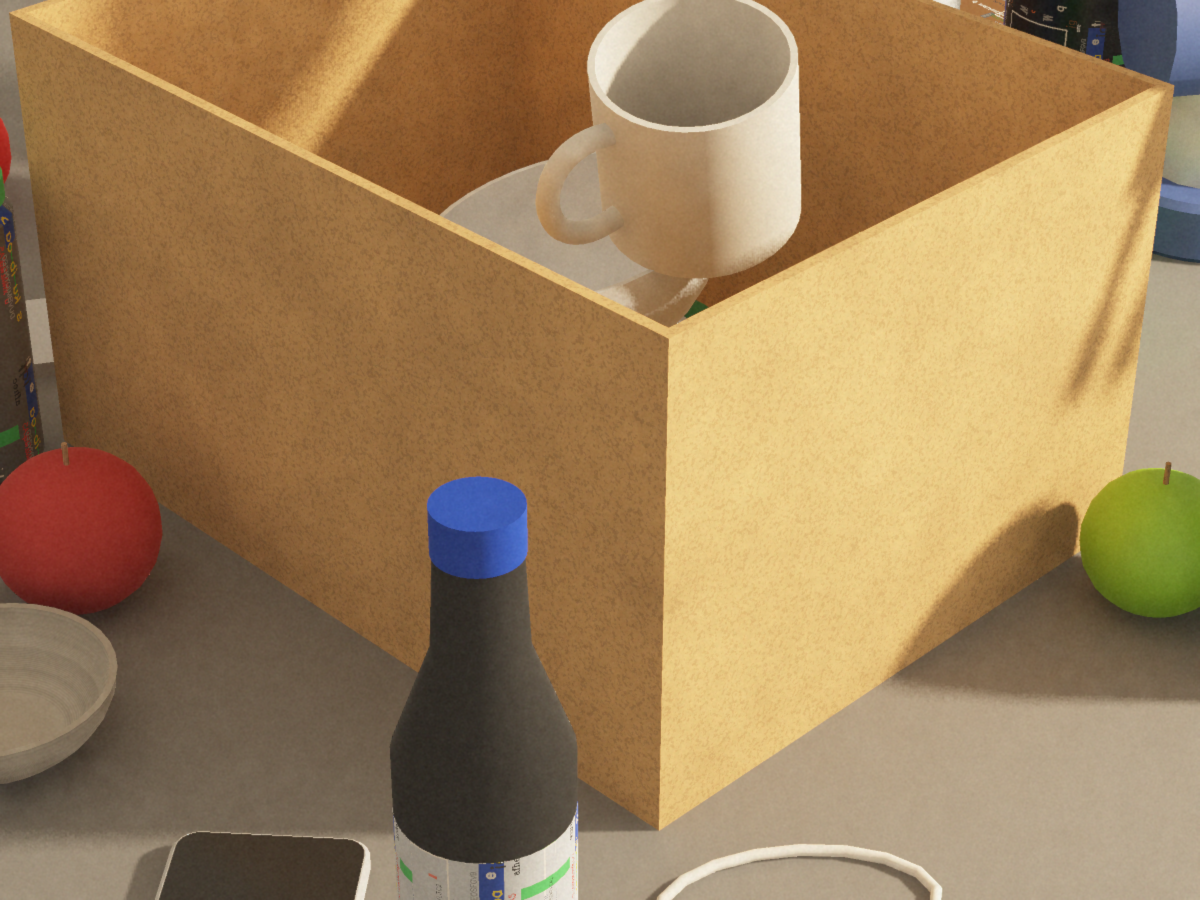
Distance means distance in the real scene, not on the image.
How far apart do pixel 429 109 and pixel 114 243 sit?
0.243 meters

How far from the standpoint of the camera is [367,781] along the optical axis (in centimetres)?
101.6

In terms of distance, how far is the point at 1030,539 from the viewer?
1.116 m

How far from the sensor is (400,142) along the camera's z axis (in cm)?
130.9

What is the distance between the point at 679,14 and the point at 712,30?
16 millimetres

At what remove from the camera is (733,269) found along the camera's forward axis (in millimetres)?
1073

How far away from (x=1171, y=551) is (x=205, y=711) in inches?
16.09

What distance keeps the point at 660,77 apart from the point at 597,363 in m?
0.228

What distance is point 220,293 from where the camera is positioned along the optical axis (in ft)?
3.527

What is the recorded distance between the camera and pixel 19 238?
140.8cm

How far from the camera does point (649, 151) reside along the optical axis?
40.30 inches

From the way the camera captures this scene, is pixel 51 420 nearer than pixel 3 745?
No

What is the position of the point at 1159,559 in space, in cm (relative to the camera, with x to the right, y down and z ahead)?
(23.5, 4.6, 107.4)

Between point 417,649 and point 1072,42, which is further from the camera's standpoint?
point 1072,42

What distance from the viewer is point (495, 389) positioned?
95.8 centimetres

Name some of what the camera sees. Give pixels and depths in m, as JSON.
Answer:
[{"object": "mug", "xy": [688, 173], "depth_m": 1.027}]

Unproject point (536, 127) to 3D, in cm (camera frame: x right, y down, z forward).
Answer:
(-3.4, -17.1, 135.3)

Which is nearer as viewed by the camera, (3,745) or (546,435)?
(546,435)
